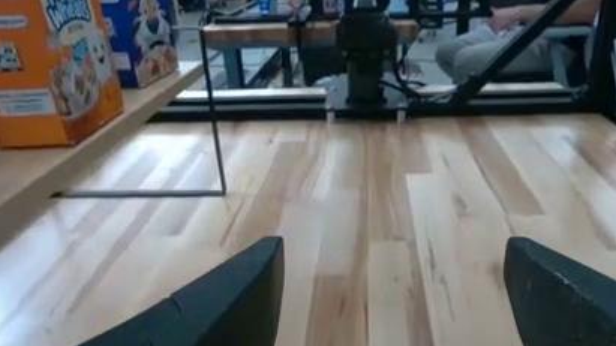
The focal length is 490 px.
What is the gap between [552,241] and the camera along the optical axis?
0.414m

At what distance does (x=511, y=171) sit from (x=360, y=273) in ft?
0.849

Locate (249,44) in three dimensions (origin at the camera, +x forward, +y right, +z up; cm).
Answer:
(178.1, -20.5, 46.4)

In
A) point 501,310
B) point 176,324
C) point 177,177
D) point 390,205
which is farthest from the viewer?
point 177,177

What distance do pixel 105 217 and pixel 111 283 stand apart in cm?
12.7

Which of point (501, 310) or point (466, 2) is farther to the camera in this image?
point (466, 2)

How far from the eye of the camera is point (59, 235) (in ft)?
1.627

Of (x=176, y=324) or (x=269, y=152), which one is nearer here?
(x=176, y=324)

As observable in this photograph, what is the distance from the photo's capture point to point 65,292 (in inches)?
16.14

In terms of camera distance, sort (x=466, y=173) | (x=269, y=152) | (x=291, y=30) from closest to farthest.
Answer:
(x=466, y=173), (x=269, y=152), (x=291, y=30)

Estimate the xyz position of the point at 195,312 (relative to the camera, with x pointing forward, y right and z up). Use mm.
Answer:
(72, -16, -20)

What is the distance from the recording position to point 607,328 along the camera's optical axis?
0.213 feet

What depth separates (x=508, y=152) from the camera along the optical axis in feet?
1.960

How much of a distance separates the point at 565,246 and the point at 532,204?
0.252ft

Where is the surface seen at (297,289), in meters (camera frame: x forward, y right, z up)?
(0.386, -0.007, -0.092)

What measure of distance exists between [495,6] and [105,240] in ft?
5.915

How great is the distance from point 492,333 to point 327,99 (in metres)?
0.509

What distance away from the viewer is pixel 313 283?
15.43 inches

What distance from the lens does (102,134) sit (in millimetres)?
311

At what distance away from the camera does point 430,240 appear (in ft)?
1.423

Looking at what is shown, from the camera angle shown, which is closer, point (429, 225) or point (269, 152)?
point (429, 225)

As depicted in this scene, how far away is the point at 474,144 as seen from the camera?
63.2cm

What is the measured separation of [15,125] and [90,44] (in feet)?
0.215
